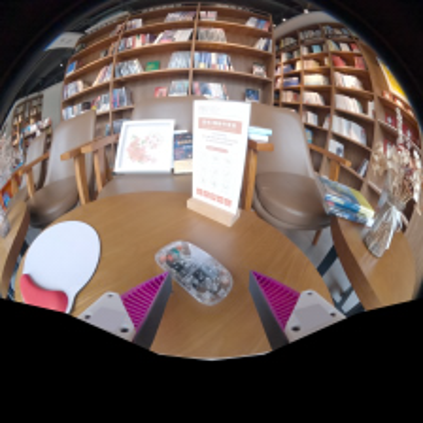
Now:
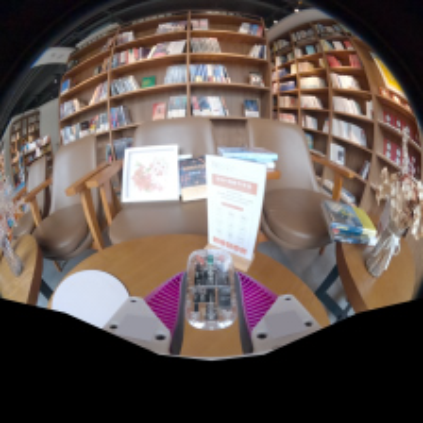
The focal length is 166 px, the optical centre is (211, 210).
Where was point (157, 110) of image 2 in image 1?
[159, 93]
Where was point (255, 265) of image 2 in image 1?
[241, 222]
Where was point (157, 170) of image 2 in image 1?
[152, 143]
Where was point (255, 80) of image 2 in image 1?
[258, 70]
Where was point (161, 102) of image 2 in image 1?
[163, 86]
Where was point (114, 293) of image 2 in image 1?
[86, 241]
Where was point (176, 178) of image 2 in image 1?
[170, 151]
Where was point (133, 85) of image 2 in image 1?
[137, 69]
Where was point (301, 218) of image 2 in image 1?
[294, 197]
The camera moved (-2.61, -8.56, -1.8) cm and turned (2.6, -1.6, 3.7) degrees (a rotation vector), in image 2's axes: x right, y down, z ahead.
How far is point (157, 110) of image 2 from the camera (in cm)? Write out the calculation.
In image 1: (159, 93)
Lens distortion: too large to triangulate
Depth by eye ≈ 157.9 cm
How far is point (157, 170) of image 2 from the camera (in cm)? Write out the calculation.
In image 1: (152, 143)
Lens distortion: too large to triangulate
Depth by eye ≈ 80.1 cm
